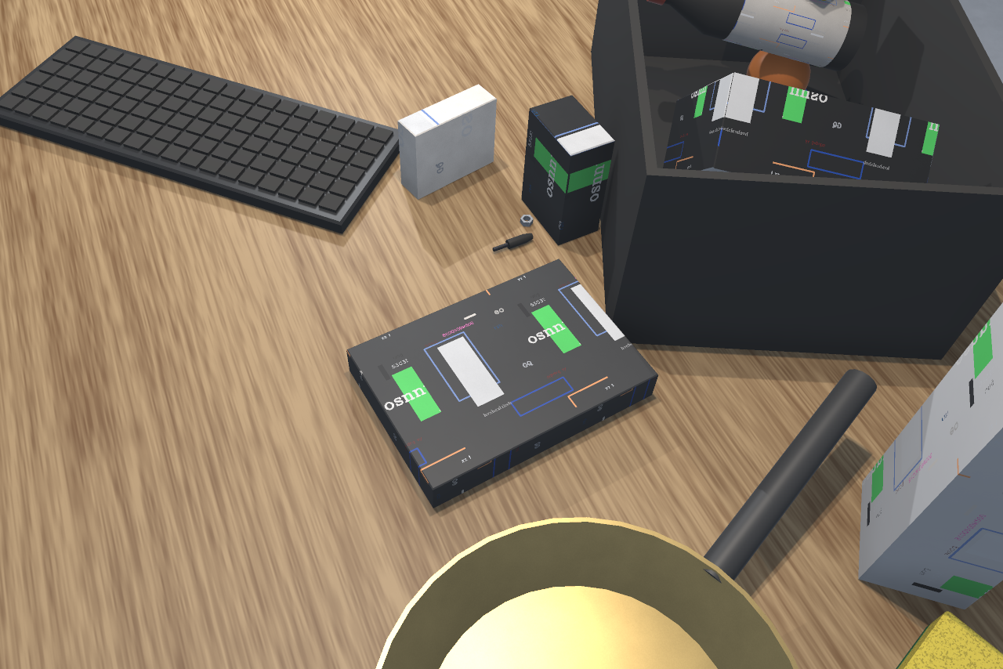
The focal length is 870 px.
Pixel (x=886, y=23) sits 784 mm from the camera.
Of pixel (x=823, y=26) and the box at (x=795, y=134), the one in front from the camera's view is the box at (x=795, y=134).
Of the keyboard at (x=204, y=131) and pixel (x=902, y=434), the one nearer the lens is pixel (x=902, y=434).
Comparing pixel (x=881, y=518) and pixel (x=347, y=47), the more distant object is pixel (x=347, y=47).
Straight-line distance, the box at (x=795, y=134) to the keyboard at (x=204, y=131): 500 mm.
From the viewpoint of this photo, pixel (x=693, y=41) is 881 mm away.
The camera depth at pixel (x=384, y=47) is 889 mm.
